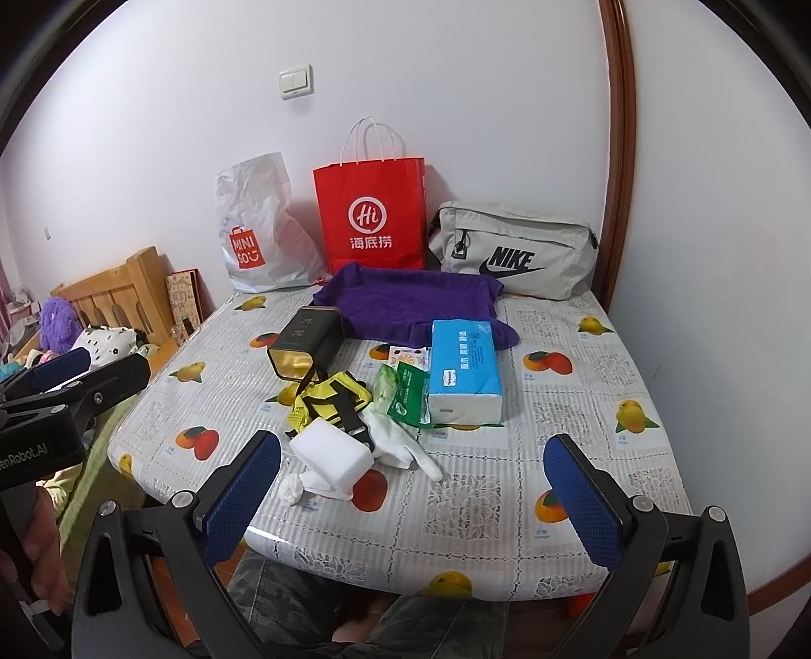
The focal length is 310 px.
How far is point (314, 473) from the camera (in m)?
0.308
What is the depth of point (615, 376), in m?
0.429
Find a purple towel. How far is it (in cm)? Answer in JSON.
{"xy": [395, 307], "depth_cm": 60.8}
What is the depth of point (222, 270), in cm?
87.7
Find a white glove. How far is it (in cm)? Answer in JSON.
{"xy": [395, 449], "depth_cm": 33.6}
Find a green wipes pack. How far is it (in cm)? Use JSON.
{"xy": [409, 406], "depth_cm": 37.6}
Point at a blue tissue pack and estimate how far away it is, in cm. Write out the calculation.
Location: (463, 385)
Edge pixels: (430, 372), (498, 372)
Span in the image = 498 − 430 = 68 px
Real span ≈ 8.4 cm
Depth = focal length × real span / span in the image = 310 × 8.4 / 68 = 38.3 cm
